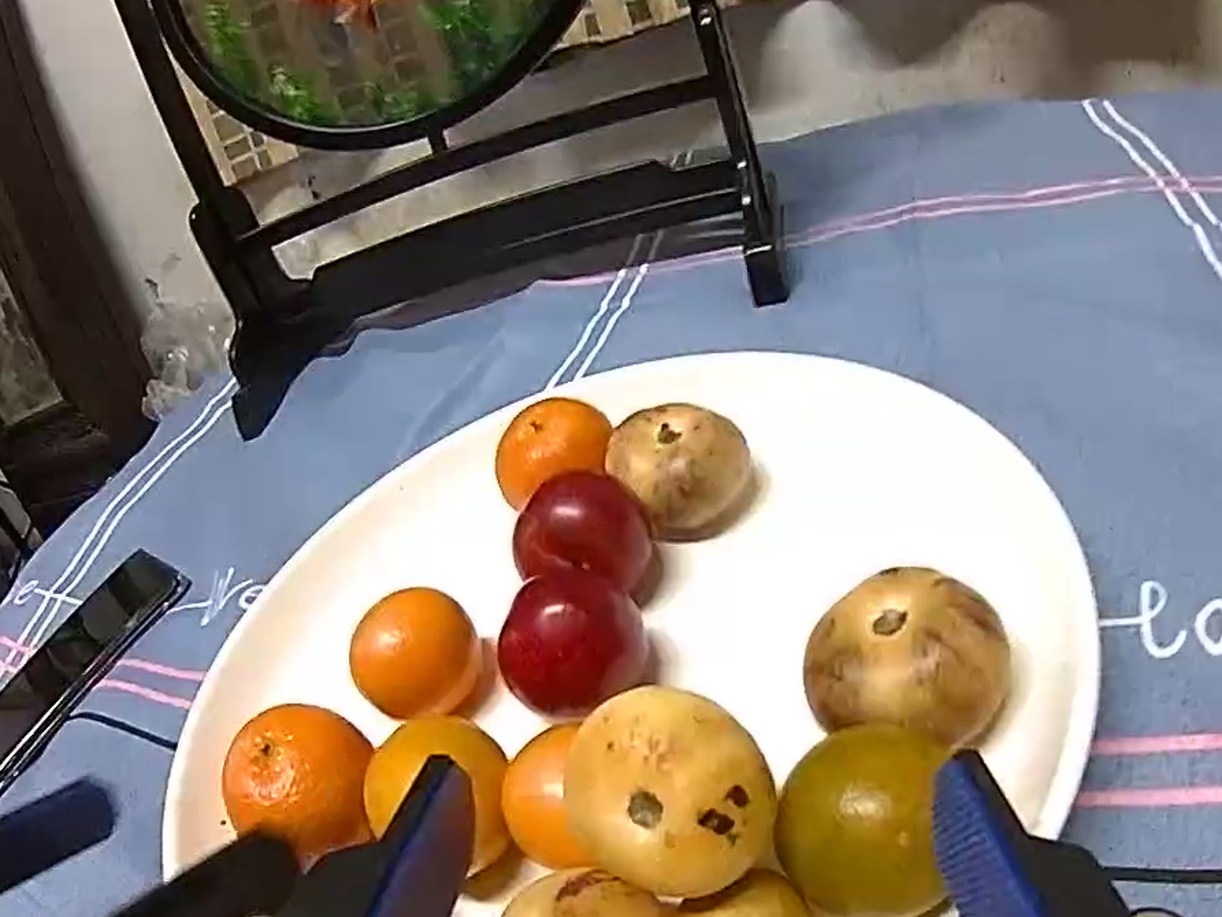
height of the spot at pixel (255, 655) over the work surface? roughly 0.026 metres
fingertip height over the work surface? roughly 0.058 metres
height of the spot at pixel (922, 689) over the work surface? roughly 0.031 metres
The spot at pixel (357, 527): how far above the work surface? roughly 0.026 metres
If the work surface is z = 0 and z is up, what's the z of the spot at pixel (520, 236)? roughly 0.031 metres
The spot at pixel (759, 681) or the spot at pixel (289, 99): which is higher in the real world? the spot at pixel (289, 99)
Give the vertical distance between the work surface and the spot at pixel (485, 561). roughly 0.000 metres
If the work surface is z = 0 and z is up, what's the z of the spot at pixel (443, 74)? roughly 0.141 metres
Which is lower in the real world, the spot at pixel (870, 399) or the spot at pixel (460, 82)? the spot at pixel (870, 399)
